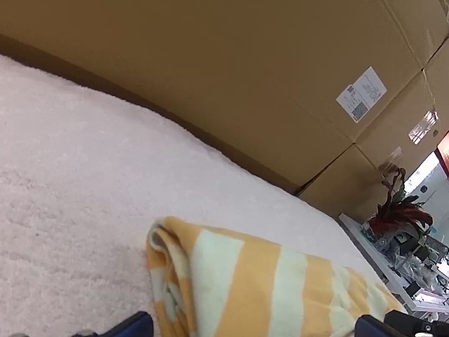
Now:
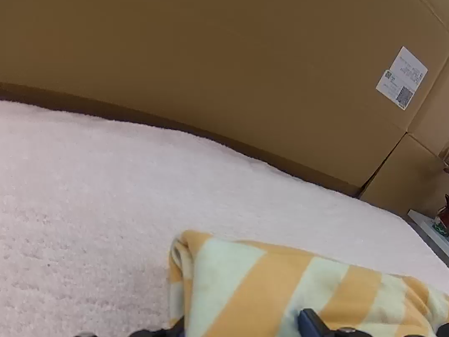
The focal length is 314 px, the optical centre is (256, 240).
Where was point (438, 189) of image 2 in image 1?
[371, 198]
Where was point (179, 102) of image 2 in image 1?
[151, 80]
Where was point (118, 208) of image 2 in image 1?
[98, 181]
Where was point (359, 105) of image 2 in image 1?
[317, 112]
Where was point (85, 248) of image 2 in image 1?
[72, 220]
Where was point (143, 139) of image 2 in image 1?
[114, 112]
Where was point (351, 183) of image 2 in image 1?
[292, 182]
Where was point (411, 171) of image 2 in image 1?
[350, 178]
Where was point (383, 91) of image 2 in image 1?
[342, 103]
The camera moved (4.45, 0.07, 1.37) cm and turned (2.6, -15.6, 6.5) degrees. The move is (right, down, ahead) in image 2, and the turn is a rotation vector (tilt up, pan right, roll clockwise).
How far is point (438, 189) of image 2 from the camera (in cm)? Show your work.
In image 1: (371, 198)
Lens distortion: too large to triangulate
Estimated depth ≈ 63.2 cm
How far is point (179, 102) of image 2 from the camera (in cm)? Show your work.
In image 1: (151, 80)
Lens distortion: too large to triangulate
Estimated depth ≈ 37.6 cm
